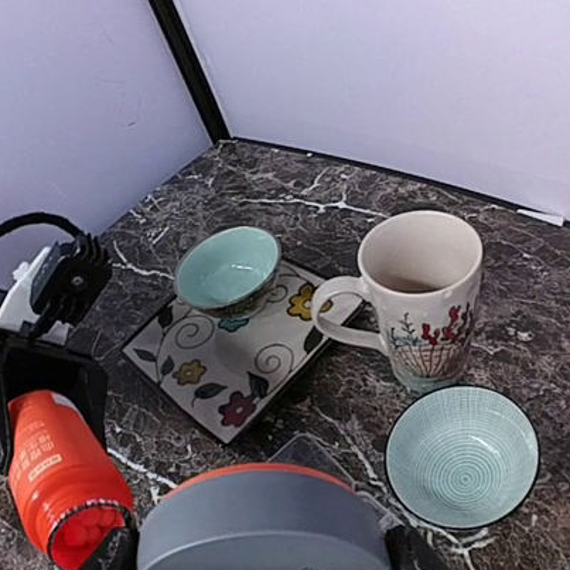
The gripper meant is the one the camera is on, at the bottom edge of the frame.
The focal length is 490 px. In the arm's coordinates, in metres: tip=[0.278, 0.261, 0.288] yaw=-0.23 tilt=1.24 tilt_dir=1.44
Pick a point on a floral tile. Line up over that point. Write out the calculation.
Floral tile: pixel (238, 355)
Going straight down, the gripper lands at: (261, 552)
Error right in the picture ≈ -0.107 m
Error up in the picture ≈ 0.287 m
Picture right, in the arm's axes = (cos(yaw), sin(yaw)) = (cos(-0.23), sin(-0.23)) = (0.974, -0.228)
Picture up, in the arm's axes = (-sin(yaw), cos(yaw)) = (0.228, 0.974)
Move = error right × picture right + error up × picture up = -0.107 × (0.974, -0.228) + 0.287 × (0.228, 0.974) = (-0.039, 0.304) m
Target = tip + move = (0.278, 0.261) + (-0.039, 0.304) = (0.239, 0.565) m
Distance to move = √((-0.039)² + 0.304²) = 0.306 m
Lined up already (within 0.02 m)? 0.306 ≥ 0.02, so no
